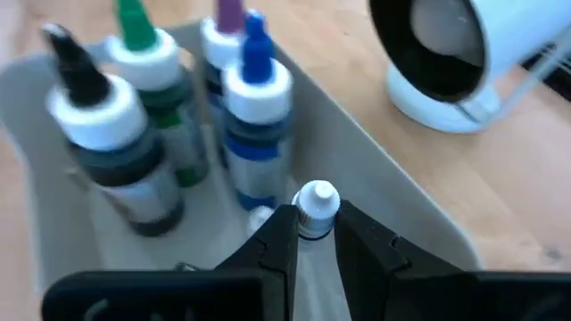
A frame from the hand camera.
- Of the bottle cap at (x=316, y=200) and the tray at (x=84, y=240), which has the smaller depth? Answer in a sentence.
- Looking at the bottle cap at (x=316, y=200) and the tray at (x=84, y=240), the camera sits closer to the bottle cap.
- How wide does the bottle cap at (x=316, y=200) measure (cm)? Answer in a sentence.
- A grasp on the bottle cap at (x=316, y=200) requires a jaw opening of about 1.3 centimeters.
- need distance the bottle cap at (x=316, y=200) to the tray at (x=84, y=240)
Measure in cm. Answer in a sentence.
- Going straight from the bottle cap at (x=316, y=200) to the tray at (x=84, y=240) covers 13.5 centimeters.
